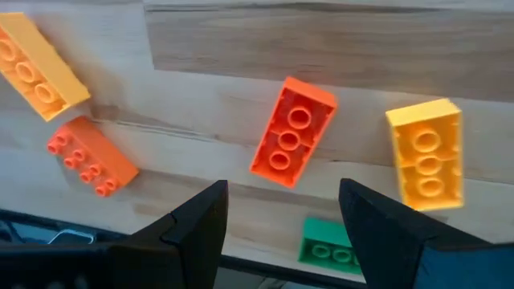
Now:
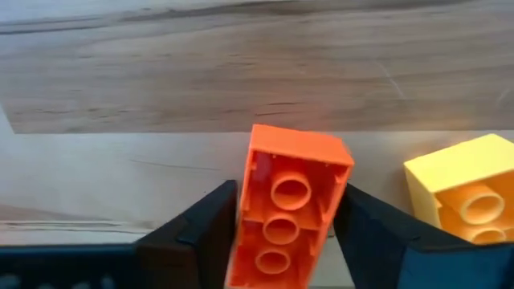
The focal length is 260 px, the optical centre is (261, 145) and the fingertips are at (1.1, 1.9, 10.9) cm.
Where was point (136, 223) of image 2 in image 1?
[210, 135]
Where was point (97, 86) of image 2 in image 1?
[206, 44]
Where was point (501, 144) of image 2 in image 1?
[445, 104]
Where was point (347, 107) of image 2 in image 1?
[352, 72]
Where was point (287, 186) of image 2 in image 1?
[298, 114]
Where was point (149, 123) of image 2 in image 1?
[232, 70]
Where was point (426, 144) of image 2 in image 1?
[403, 101]
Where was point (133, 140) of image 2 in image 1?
[220, 80]
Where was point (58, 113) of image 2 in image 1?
[180, 59]
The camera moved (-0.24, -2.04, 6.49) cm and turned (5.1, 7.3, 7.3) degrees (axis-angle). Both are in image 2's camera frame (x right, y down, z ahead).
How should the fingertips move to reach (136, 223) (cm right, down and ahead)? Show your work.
Same point in image 1: (210, 135)
Lens distortion: small
With the camera's turn undone = (210, 135) rotated by (-5.1, -7.3, -7.3) degrees = (175, 167)
Parallax in y = 167 − 223 = -56 px
Pixels from centre = 167 − 145 = 22 px
Depth = (focal length × move down − pixels from centre × move ahead) / parallax = (260 × (-2.04) − 22 × 6.49) / (-56) = (-530.4 − 142.78) / (-56) = -673.18 / (-56) = 12.0 cm
Right of the camera = (x − centre x) × depth / focal length = (136 − 261) × 12.0 / 260 = -5.8 cm
Down from the camera = (y − centre y) × depth / focal length = (223 − 145) × 12.0 / 260 = 3.6 cm
From the fingertips = (right, down, depth) − fingertips = (-5.8, 3.6, 12.0) − (1.1, 1.9, 10.9) = (-6.9, 1.7, 1.1) cm
Is that point where the fingertips would close? no
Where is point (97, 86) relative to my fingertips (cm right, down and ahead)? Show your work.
Same point in image 1: (206, 44)
Lens distortion: small
With the camera's turn undone = (206, 44) rotated by (-5.1, -7.3, -7.3) degrees = (161, 76)
Parallax in x = 161 − 97 = 64 px
Pixels from centre = 161 − 261 = -100 px
Depth = (focal length × move right − pixels from centre × move ahead) / parallax = (260 × (-0.24) − (-100) × 6.49) / 64 = (-62.4 − (-649)) / 64 = 586.6 / 64 = 9.2 cm
Right of the camera = (x − centre x) × depth / focal length = (97 − 261) × 9.2 / 260 = -5.8 cm
Down from the camera = (y − centre y) × depth / focal length = (86 − 145) × 9.2 / 260 = -2.1 cm
From the fingertips = (right, down, depth) − fingertips = (-5.8, -2.1, 9.2) − (1.1, 1.9, 10.9) = (-6.9, -4.0, -1.7) cm
Is that point where the fingertips would close? no
